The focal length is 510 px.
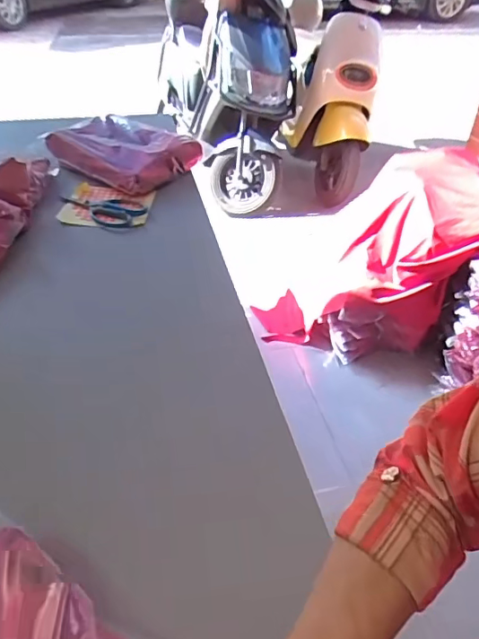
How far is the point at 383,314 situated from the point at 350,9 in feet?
5.592

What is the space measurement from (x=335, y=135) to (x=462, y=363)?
61.96 inches

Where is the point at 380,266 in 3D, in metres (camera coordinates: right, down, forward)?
(0.454, -0.171, 1.636)

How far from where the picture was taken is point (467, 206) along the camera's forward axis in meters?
1.559

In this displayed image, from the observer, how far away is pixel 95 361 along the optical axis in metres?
0.759

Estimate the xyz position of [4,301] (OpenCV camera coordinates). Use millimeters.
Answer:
(-325, -25, 703)

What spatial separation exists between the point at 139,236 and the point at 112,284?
4.77 inches

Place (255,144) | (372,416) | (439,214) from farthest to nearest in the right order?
(255,144)
(372,416)
(439,214)

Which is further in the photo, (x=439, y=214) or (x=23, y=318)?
(x=439, y=214)

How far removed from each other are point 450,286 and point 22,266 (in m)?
1.283

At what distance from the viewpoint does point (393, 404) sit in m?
1.760

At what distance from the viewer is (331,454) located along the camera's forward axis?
182.9 cm

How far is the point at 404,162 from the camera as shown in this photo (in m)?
1.647

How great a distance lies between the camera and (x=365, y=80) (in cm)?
253.3

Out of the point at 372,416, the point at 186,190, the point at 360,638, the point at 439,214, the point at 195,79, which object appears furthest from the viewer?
the point at 195,79

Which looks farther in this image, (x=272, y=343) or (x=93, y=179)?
(x=272, y=343)

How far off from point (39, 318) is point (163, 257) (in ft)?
0.768

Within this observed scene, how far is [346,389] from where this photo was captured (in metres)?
1.748

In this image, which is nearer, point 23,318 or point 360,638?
point 360,638

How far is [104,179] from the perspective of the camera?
1.008 meters

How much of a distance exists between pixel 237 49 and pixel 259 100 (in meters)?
0.244

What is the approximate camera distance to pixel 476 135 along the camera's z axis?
2328 millimetres

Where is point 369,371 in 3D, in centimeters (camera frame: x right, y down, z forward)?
(43.4, 17.3, 170.4)
